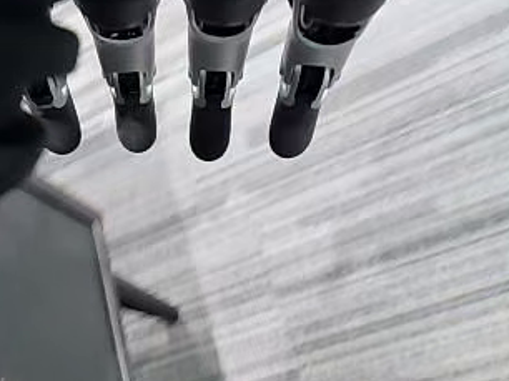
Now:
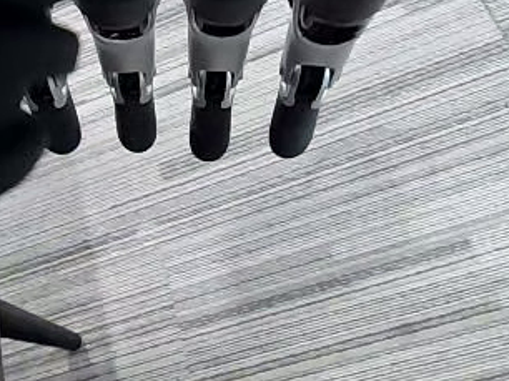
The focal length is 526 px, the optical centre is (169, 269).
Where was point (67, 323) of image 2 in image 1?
[164, 296]
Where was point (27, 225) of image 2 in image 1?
[118, 202]
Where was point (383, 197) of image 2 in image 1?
[491, 142]
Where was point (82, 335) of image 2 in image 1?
[178, 307]
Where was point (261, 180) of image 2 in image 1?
[353, 138]
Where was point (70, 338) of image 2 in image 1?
[169, 311]
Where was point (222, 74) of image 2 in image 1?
on the gripper
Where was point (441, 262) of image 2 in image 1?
out of view
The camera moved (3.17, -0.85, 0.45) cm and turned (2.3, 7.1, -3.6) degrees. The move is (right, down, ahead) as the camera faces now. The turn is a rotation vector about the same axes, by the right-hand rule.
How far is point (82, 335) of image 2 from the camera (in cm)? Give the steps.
Match in image 1: (178, 307)
Lens distortion: small
Without the rotation = (178, 307) rotated by (-2.3, -7.1, 3.6) degrees = (109, 327)
Disparity in x = 109 - 82 = 27 px
Pixels from centre = 109 - 169 = -60 px
Depth = (focal length * move right - pixels from centre * move ahead) / disparity = (526 * 3.17 - (-60) * 0.45) / 27 = (1667.42 - (-27)) / 27 = 1694.42 / 27 = 62.8 cm
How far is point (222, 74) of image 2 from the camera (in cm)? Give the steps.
Match in image 1: it moves with the camera, so can't triangulate
Depth by eye ≈ 16.5 cm
